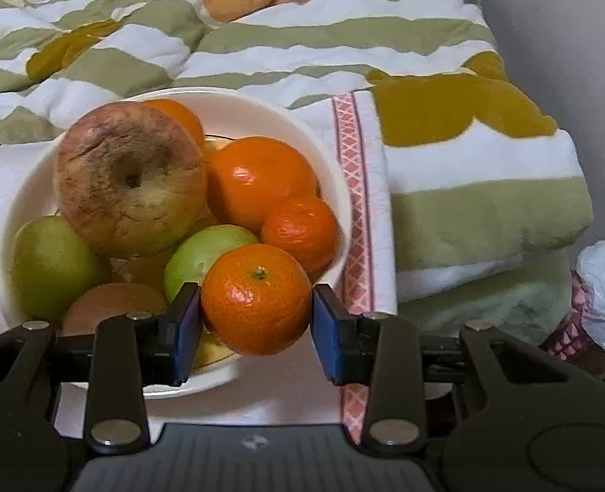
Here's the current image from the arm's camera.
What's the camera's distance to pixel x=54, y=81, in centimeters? Approximately 57.4 cm.
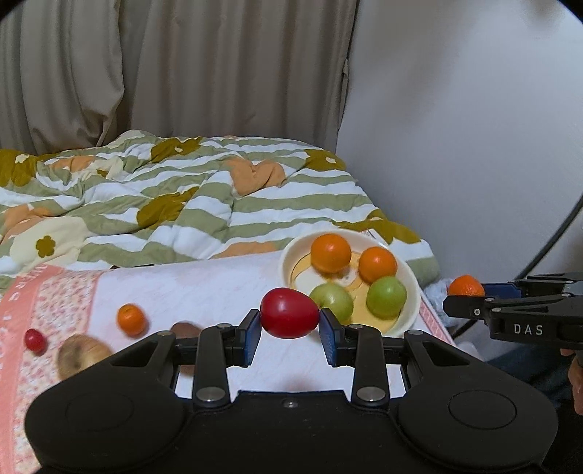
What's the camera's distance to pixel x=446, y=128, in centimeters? Approximately 70.7 cm.
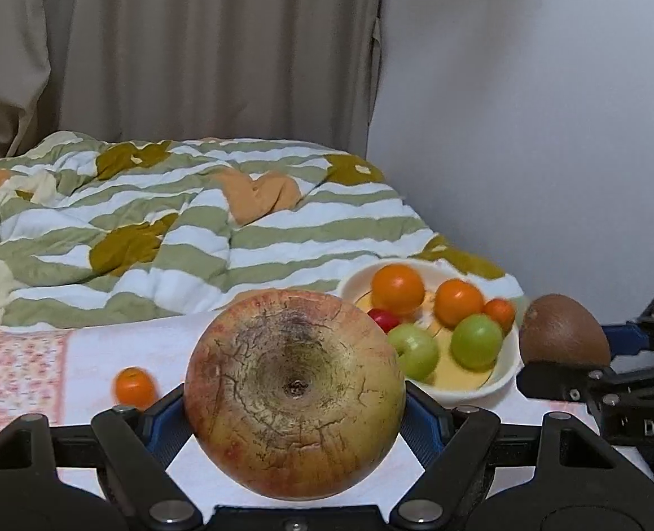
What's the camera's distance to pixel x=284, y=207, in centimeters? Approximately 99.0 cm.
